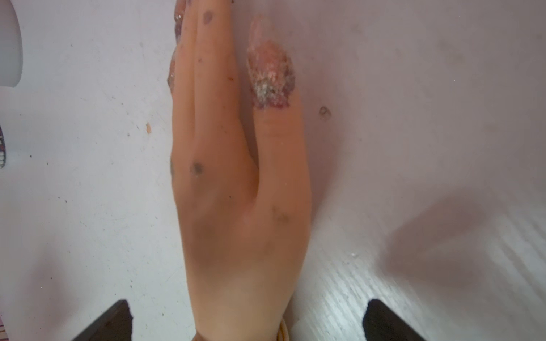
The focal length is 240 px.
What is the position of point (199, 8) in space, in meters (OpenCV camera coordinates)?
(-0.031, -0.062, 0.099)

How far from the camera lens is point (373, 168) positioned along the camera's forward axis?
0.108m

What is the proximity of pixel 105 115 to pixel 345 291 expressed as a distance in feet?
0.704

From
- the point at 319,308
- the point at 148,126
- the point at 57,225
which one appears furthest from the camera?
the point at 57,225

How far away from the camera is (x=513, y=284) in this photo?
0.307 feet

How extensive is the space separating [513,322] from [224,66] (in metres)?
0.140

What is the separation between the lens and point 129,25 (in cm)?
16.4

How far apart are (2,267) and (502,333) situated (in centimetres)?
73.9

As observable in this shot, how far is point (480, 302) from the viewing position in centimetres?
9.9

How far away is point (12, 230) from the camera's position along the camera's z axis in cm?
37.4

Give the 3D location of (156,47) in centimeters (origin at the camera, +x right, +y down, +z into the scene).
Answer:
(-7.7, -7.6, 15.5)

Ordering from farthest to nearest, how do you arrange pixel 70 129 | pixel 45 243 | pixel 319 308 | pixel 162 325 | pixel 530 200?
pixel 45 243 > pixel 70 129 > pixel 162 325 > pixel 319 308 > pixel 530 200

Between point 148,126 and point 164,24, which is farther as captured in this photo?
point 148,126

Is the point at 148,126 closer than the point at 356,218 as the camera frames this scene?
No

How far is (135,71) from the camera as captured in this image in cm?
16.8

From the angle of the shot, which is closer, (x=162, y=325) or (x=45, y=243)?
(x=162, y=325)

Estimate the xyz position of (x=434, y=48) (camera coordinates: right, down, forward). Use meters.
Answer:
(0.057, -0.040, 0.093)

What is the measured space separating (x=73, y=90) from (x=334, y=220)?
0.253 meters

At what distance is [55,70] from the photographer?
0.224 meters

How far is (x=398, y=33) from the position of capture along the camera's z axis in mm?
96

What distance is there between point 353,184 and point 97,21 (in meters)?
0.219

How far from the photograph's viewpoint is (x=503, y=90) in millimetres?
87

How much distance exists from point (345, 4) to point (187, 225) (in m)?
0.108
